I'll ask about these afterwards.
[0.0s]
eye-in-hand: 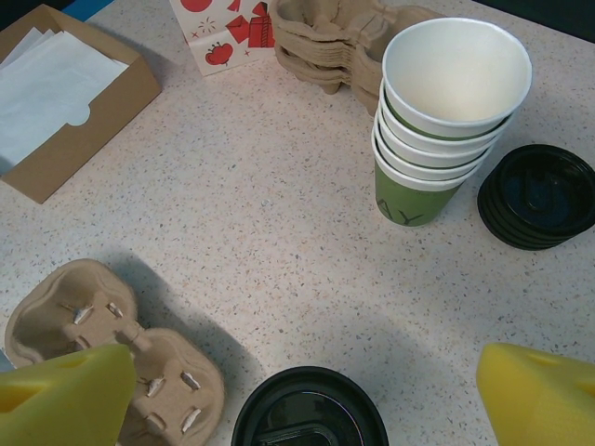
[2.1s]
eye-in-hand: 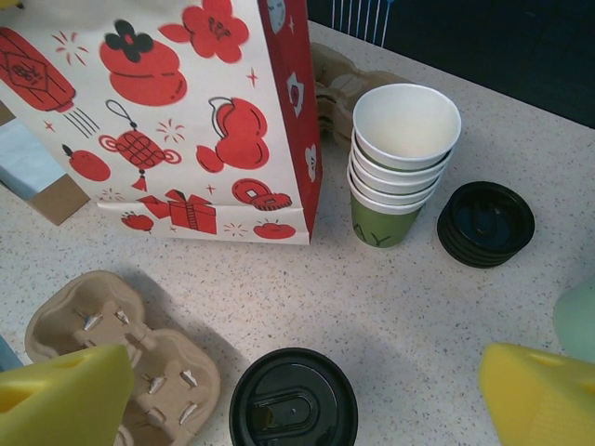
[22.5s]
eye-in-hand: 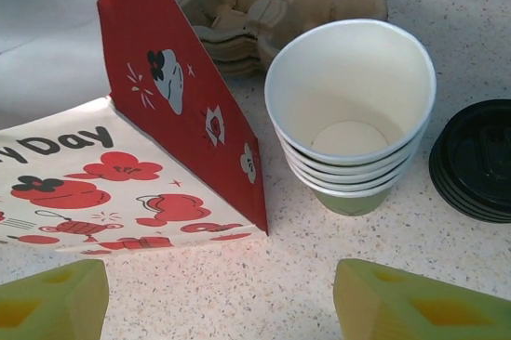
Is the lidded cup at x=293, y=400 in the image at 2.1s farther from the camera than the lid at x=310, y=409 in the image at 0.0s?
yes

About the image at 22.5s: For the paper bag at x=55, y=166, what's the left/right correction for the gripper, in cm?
8.0 centimetres to the left

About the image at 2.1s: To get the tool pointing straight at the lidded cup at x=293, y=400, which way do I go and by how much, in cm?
0.5 centimetres to the left, then 14.2 centimetres down

